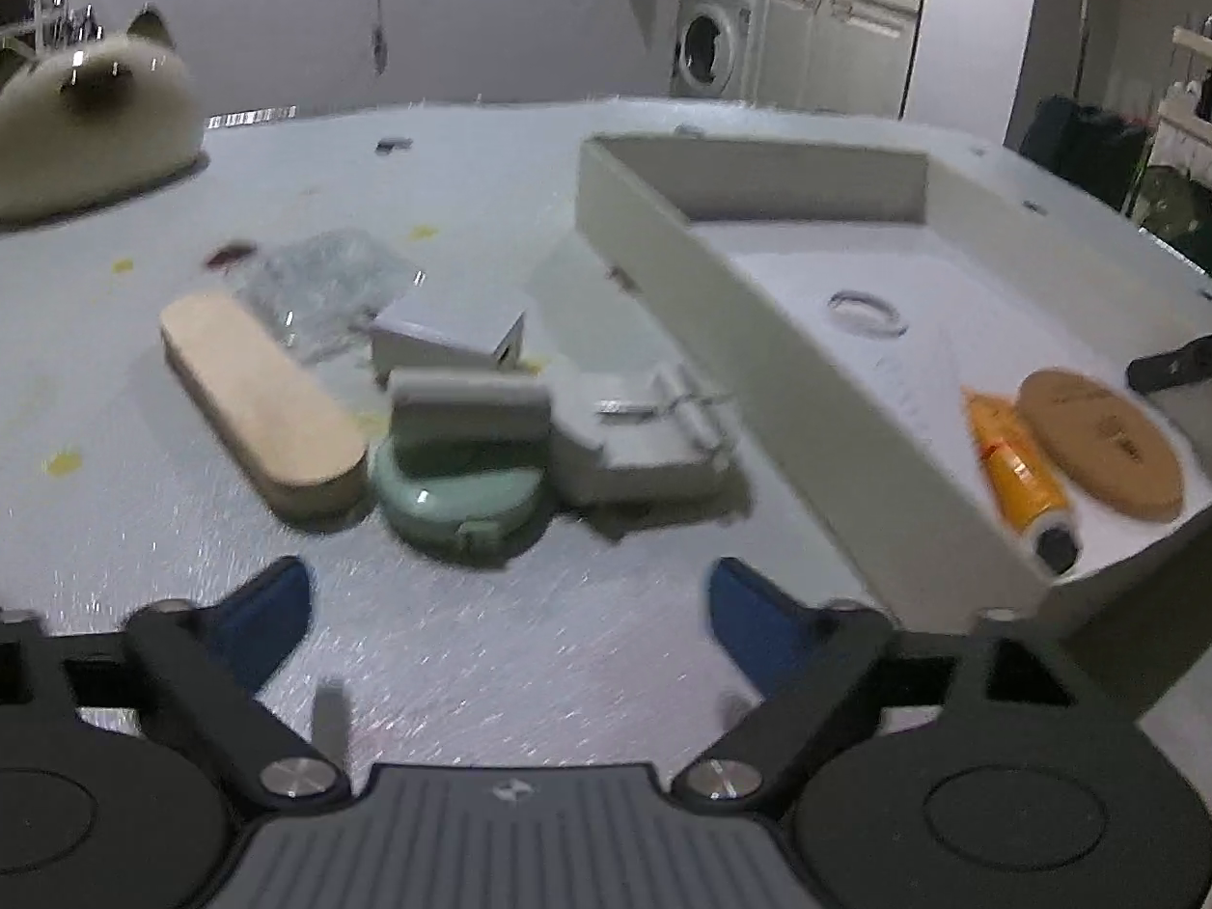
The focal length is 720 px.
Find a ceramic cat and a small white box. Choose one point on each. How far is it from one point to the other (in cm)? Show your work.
Ceramic cat: at (83, 121), depth ~ 37.9 cm
Small white box: at (451, 337), depth ~ 25.3 cm
Difference in the image plane ~ 29.8 cm
Depth difference = 37.9 - 25.3 = 12.6 cm
Distance = sqrt(difference in the image plane**2 + depth difference**2) = sqrt(29.8**2 + 12.6**2) = 32.4 cm
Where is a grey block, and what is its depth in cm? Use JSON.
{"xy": [469, 414], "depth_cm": 20.6}
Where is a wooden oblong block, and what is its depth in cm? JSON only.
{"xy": [261, 414], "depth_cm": 22.8}
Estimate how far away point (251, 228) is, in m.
0.385
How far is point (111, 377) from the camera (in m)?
0.265
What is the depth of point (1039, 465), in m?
0.210
